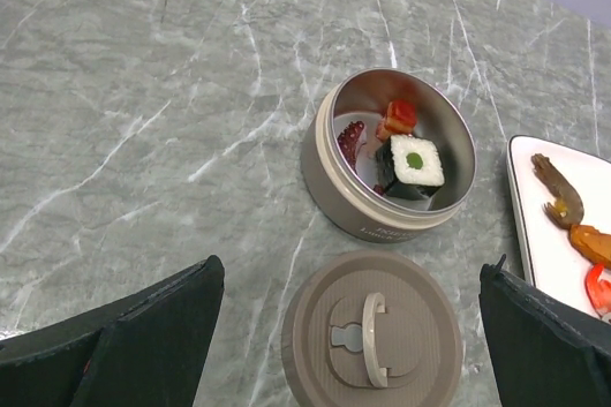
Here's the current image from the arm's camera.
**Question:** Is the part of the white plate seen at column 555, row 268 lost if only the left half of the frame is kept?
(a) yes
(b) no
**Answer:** a

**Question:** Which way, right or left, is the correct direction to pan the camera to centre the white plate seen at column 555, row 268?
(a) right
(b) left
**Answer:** a

